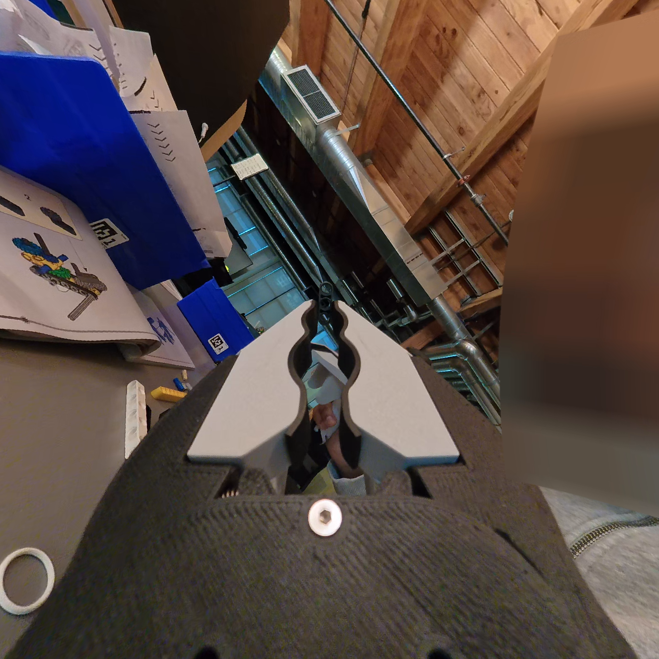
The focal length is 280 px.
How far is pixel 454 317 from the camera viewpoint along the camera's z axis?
10.004 feet

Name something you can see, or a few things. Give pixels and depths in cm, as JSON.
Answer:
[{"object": "small black lego beam", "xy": [325, 298], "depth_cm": 14.4}]

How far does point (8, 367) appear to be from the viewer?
0.383 feet

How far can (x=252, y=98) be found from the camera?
4.783m

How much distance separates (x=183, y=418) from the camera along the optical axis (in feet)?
0.240

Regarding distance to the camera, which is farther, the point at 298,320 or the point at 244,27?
the point at 244,27

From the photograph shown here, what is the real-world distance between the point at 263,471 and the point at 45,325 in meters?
0.150

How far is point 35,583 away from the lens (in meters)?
0.080

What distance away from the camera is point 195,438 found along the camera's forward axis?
68mm

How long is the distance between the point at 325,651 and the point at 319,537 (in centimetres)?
1.3

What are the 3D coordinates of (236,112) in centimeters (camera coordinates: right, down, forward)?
(-17.4, -40.7, 51.7)

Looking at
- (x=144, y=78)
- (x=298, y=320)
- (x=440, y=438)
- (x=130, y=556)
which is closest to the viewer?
(x=130, y=556)

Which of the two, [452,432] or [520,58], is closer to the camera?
[452,432]

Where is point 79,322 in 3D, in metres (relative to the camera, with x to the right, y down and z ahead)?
(-0.145, -0.004, 0.161)

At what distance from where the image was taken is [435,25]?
2.311 metres

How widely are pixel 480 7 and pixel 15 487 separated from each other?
331.5cm

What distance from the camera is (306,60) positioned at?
11.236 feet

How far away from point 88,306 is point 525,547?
0.752 feet
